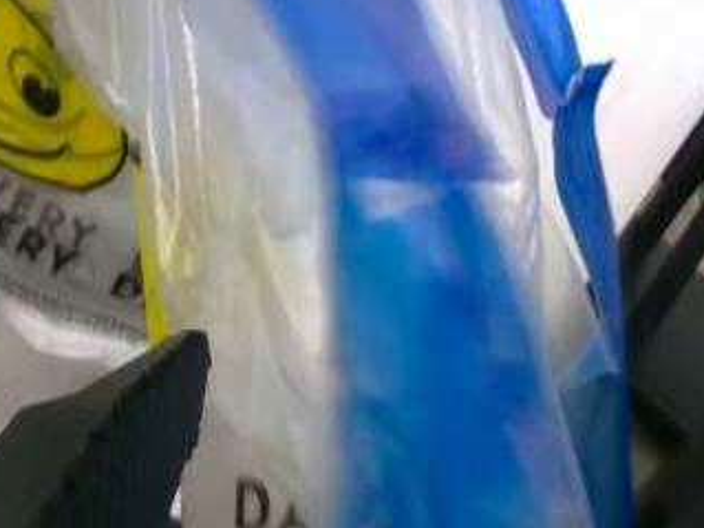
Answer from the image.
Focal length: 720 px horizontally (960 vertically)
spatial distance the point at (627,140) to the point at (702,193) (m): 0.653
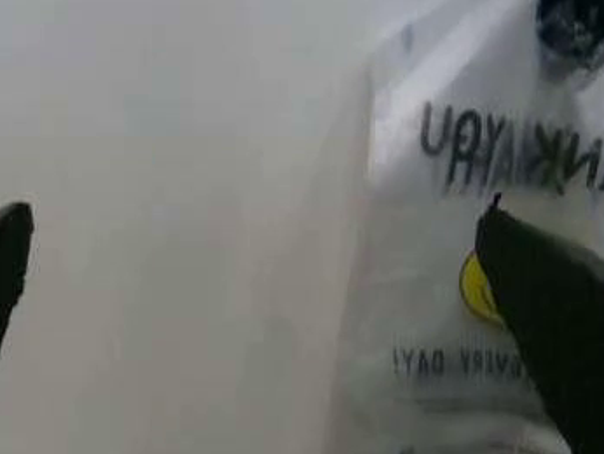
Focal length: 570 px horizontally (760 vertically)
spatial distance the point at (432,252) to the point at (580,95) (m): 0.148
